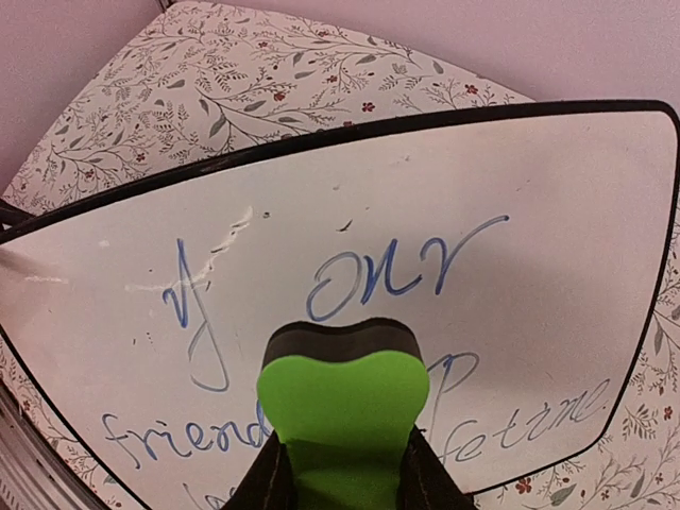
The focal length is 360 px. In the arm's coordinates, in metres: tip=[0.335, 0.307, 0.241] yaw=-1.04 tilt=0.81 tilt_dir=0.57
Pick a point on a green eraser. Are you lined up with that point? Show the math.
Green eraser: pixel (341, 405)
Spot straight below the gripper: (346, 438)
Error right in the image ≈ 0.000 m
Error up in the image ≈ 0.012 m
Image right, in the arm's axes = (cos(yaw), sin(yaw)) = (cos(-1.04), sin(-1.04)) = (0.506, -0.862)
Image up, in the arm's axes = (-sin(yaw), cos(yaw)) = (0.862, 0.506)
Move = error right * image right + error up * image up = 0.000 * (0.506, -0.862) + 0.012 * (0.862, 0.506) = (0.010, 0.006) m
New position = tip + move = (0.335, 0.307) + (0.010, 0.006) = (0.345, 0.313) m
Distance to move = sqrt(0.010^2 + 0.006^2) = 0.012 m
Lined up (within 0.02 m)? 0.012 < 0.02, so yes
